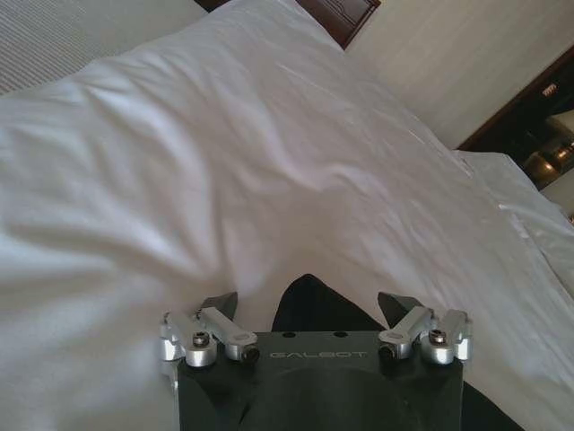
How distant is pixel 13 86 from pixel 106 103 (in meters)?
0.30

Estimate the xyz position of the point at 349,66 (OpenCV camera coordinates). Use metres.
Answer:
(0.179, -0.462, 1.062)

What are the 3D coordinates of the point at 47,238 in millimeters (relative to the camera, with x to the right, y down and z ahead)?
(-108, 8, 157)

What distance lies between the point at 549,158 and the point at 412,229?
2.29 m

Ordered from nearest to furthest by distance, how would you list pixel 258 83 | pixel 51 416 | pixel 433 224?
pixel 51 416, pixel 258 83, pixel 433 224

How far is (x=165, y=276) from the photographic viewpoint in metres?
0.18

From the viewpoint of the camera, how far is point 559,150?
2158 mm

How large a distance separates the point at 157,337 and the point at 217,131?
0.654 feet

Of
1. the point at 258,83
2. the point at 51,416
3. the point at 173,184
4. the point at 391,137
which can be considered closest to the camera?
the point at 51,416

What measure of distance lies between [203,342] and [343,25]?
9.374ft

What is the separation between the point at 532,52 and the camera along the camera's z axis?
2.96 meters

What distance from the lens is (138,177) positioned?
21.1 cm

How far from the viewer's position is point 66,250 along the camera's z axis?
159 millimetres

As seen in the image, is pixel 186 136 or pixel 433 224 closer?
pixel 186 136

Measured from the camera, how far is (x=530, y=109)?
309.6cm

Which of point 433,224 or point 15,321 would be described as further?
point 433,224

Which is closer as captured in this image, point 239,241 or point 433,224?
point 239,241

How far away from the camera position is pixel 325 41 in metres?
1.09

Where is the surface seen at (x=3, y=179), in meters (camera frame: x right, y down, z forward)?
(-0.133, -0.019, 0.162)

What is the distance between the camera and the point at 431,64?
120.72 inches

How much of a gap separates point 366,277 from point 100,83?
259 millimetres

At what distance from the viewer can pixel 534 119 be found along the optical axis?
3131 mm

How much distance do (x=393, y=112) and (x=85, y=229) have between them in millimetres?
944
